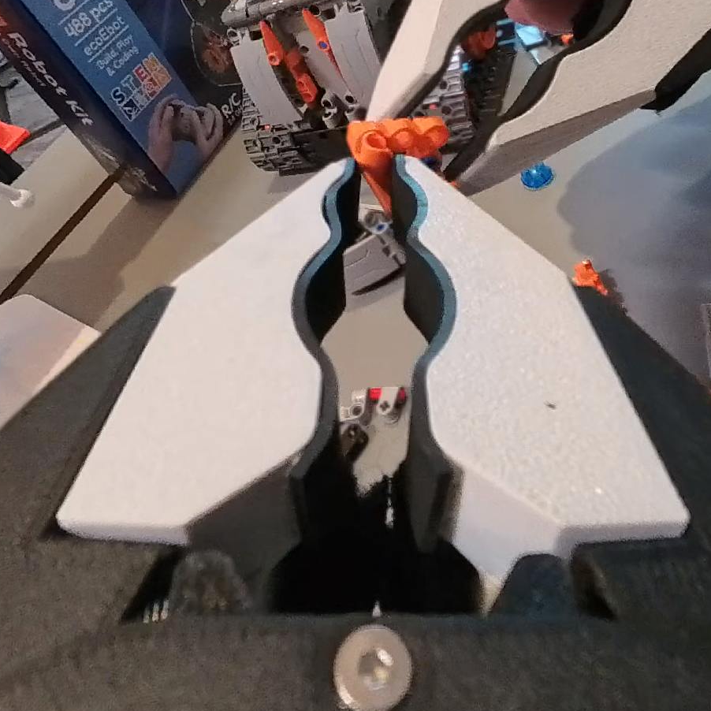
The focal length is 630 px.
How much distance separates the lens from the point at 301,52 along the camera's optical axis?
0.334 metres

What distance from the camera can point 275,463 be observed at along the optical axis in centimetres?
7.3

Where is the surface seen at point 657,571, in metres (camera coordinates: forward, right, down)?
(0.064, 0.028, 0.019)

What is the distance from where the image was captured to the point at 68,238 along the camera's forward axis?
503 mm

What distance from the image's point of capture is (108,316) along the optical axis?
1.354 ft

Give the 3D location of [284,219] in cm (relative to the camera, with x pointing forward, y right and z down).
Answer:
(10.8, -1.2, -2.4)

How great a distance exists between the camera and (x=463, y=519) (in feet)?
0.244

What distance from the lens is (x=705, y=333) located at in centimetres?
23.1

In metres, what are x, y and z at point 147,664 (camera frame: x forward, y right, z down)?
(0.056, -0.016, 0.023)

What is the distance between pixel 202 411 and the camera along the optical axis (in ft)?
0.258

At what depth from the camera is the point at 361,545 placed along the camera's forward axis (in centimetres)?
24.4

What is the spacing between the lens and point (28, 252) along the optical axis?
51.7 cm
